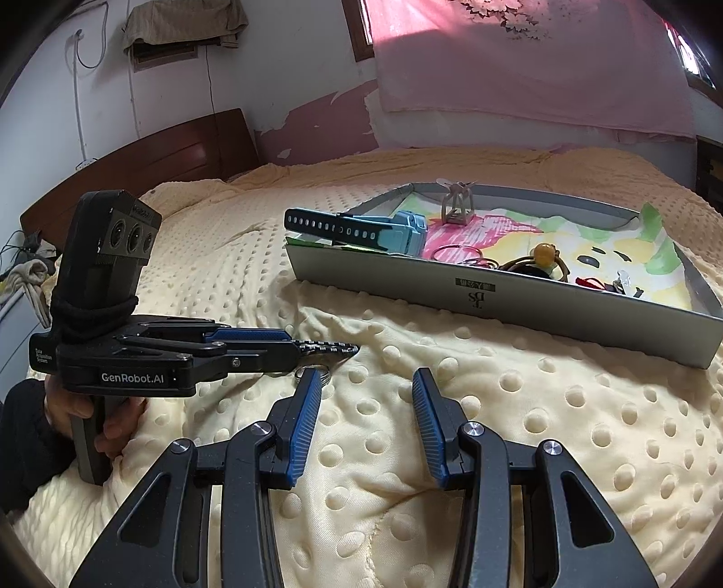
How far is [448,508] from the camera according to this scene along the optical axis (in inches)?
2.94

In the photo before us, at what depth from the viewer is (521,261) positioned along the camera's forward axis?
187 mm

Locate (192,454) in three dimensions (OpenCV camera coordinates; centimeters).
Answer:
(-4.9, 4.3, 6.1)

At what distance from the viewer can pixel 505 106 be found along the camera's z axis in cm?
72.5

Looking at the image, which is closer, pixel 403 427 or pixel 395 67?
pixel 403 427

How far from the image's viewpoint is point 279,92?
46.85 inches

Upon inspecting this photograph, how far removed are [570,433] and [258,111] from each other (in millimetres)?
1939

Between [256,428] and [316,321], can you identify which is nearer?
[256,428]

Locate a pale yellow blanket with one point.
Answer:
[500,426]

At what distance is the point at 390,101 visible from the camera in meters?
0.957

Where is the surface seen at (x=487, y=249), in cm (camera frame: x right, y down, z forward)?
(11.4, -5.1, 23.3)

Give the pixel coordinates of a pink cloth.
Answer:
[520, 68]

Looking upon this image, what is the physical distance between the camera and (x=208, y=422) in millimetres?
127

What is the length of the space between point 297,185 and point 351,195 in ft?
2.250

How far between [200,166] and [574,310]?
1.689 metres

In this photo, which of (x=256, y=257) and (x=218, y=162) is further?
(x=218, y=162)

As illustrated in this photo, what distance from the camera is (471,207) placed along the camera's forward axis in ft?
1.047

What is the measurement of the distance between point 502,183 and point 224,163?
148.0 centimetres

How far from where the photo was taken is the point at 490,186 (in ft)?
1.068
